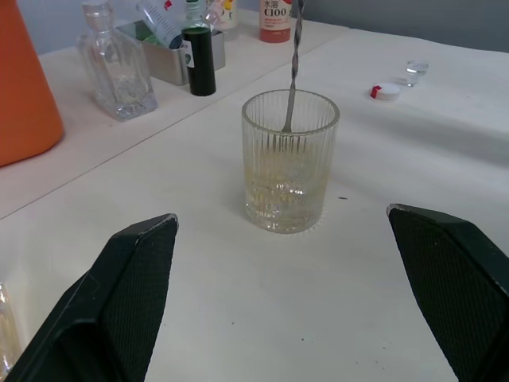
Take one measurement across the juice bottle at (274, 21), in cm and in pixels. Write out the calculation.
Physical size ≈ 5.7 cm
Edge pixels: (260, 21), (290, 21)
Size in pixels = 290 - 260 = 30 px
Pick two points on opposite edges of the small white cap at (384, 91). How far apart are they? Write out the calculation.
Physical size ≈ 3.7 cm
Edge pixels: (371, 90), (399, 93)
Size in pixels = √((399 - 371)² + (93 - 90)²) = 28 px
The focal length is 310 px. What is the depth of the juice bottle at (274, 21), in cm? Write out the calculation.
Depth = focal length · physical size / size in pixels = 310 · 5.7 / 30 = 58.9 cm
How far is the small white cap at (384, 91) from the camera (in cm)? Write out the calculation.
Depth = focal length · physical size / size in pixels = 310 · 3.7 / 28 = 41.0 cm
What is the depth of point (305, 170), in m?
0.22
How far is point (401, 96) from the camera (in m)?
0.43
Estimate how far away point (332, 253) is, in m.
0.24
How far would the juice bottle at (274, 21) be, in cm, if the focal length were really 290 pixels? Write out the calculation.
Depth = focal length · physical size / size in pixels = 290 · 5.7 / 30 = 55.1 cm
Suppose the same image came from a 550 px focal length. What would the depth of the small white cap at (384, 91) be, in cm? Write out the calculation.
Depth = focal length · physical size / size in pixels = 550 · 3.7 / 28 = 72.7 cm
